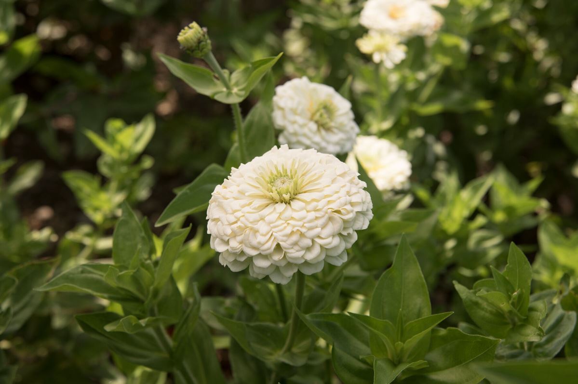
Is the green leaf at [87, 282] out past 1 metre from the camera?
no
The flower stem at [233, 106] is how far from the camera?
Its depth is about 51.5 centimetres.
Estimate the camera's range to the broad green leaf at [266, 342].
Roughly 53.1 centimetres from the viewpoint.
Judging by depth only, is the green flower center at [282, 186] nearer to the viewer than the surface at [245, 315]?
yes
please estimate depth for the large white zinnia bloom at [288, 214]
Looks like 44.1 centimetres.
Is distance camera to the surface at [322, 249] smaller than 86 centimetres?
yes
